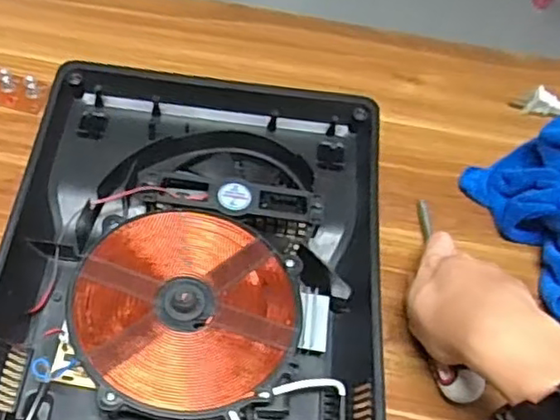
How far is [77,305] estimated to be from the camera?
407 millimetres

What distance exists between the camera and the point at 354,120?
0.576 m

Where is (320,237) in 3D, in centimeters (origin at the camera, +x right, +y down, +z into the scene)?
(3.0, 2.4, 51.6)

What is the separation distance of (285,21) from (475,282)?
0.402 m

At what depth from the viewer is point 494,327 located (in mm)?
400

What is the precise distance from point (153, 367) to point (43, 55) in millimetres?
385

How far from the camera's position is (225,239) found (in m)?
0.459

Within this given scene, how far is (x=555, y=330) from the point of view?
15.71 inches

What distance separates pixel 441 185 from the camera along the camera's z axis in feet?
2.004

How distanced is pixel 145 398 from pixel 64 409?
6.7 centimetres

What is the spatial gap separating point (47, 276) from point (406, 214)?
1.028ft

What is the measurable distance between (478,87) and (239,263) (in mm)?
374

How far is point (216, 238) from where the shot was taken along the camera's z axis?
18.04 inches

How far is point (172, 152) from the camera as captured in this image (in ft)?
1.743

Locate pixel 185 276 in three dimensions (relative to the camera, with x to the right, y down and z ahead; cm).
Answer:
(-6.7, 4.7, 43.7)

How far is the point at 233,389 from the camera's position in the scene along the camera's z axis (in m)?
0.394

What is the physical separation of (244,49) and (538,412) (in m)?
0.469

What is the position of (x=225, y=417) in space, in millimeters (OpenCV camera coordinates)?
(-35, 132, 387)
